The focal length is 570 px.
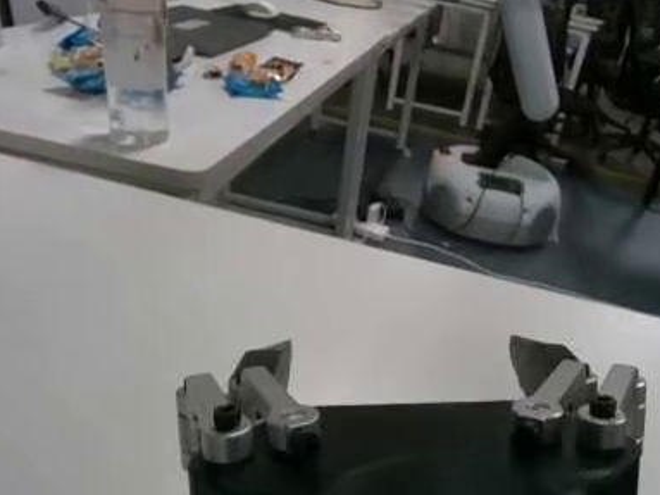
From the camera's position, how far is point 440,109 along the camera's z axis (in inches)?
148.40

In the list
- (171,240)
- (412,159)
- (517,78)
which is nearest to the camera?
(171,240)

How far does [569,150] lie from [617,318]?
10.470 feet

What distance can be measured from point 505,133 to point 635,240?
2.853ft

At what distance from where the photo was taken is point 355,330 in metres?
0.480

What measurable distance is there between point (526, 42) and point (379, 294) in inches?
69.18

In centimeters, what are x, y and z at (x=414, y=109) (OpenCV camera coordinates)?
(57.3, -92.1, 381.3)

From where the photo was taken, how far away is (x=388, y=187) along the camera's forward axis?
2.677m

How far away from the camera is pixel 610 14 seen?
11.242 ft

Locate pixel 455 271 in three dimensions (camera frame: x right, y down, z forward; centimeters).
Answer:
(13.0, 2.5, 57.6)

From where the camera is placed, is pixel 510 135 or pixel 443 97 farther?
pixel 443 97

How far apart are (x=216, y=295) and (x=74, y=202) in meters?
0.217

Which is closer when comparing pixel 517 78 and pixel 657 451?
pixel 657 451

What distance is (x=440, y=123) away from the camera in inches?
142.90

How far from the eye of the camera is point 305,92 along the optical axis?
1.086 meters

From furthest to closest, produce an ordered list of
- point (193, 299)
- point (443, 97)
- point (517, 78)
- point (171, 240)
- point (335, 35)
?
point (443, 97) > point (517, 78) > point (335, 35) > point (171, 240) > point (193, 299)

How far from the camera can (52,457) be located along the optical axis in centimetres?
35.4

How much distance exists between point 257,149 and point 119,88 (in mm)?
218

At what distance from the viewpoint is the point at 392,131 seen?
338.8cm

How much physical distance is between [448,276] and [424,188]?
187.0 centimetres

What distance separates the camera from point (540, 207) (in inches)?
85.31

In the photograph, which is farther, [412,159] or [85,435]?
[412,159]

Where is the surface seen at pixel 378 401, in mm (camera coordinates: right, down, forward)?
(36, 112, 412)
